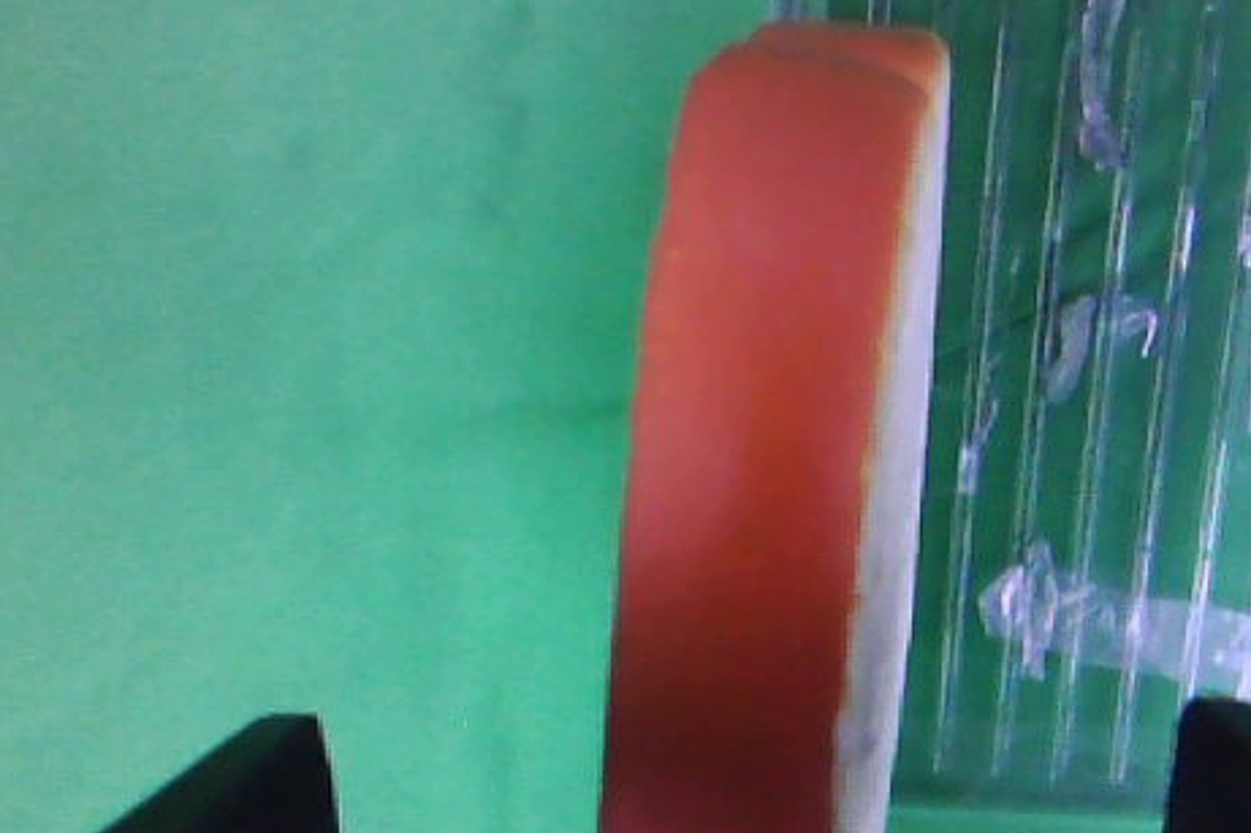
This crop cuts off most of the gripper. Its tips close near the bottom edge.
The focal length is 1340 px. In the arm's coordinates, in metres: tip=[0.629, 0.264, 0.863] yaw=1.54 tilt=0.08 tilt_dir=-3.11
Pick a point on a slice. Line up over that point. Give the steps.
Slice: at (766, 541)
Spot straight below the gripper: (745, 802)
Error right in the picture ≈ 0.000 m
Error up in the picture ≈ 0.028 m
Picture right, in the arm's axes = (cos(yaw), sin(yaw)) = (cos(1.54), sin(1.54)) = (0.031, 1.000)
Picture up, in the arm's axes = (-sin(yaw), cos(yaw)) = (-1.000, 0.031)
Move = error right × picture right + error up × picture up = 0.000 × (0.031, 1.000) + 0.028 × (-1.000, 0.031) = (-0.028, 0.001) m
Target = tip + move = (0.629, 0.264) + (-0.028, 0.001) = (0.601, 0.265) m
Length of the move = √((-0.028)² + 0.001²) = 0.028 m
Lined up to begin with (within 0.02 m)? 0.028 ≥ 0.02, so no
